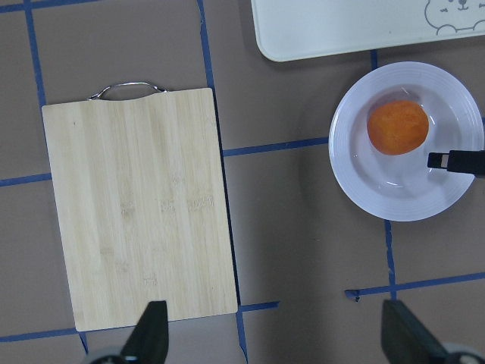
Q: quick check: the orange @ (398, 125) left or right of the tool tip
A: right
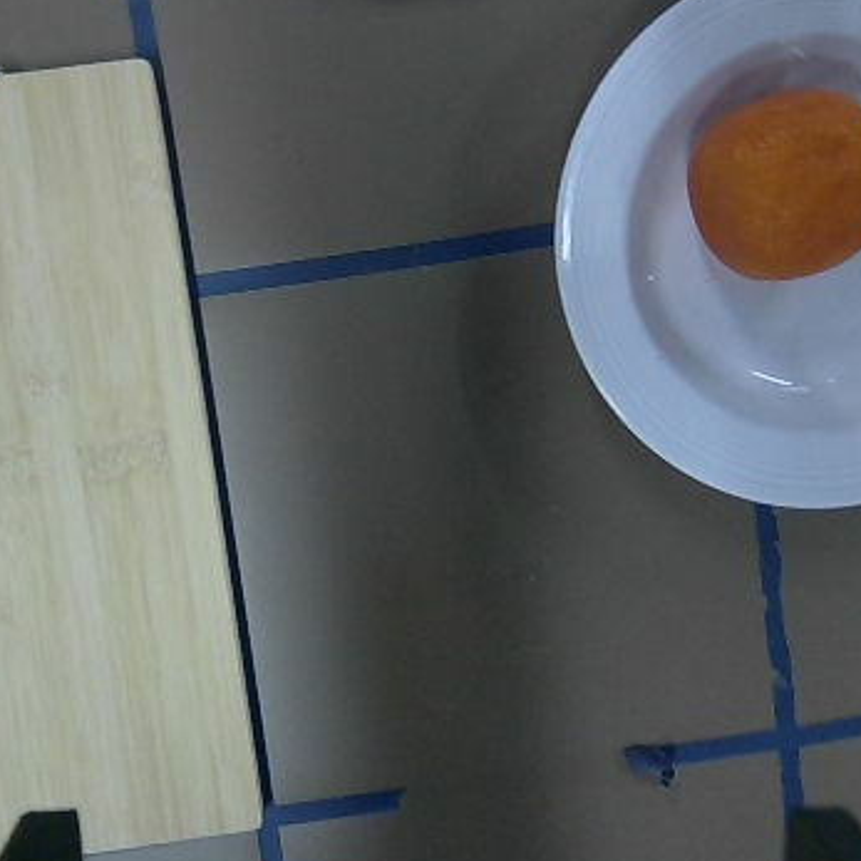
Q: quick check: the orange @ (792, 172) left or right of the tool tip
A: right
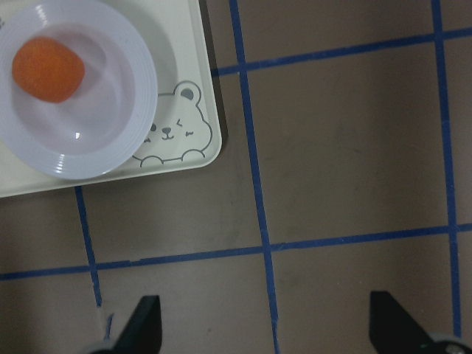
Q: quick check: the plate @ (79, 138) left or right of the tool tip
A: left
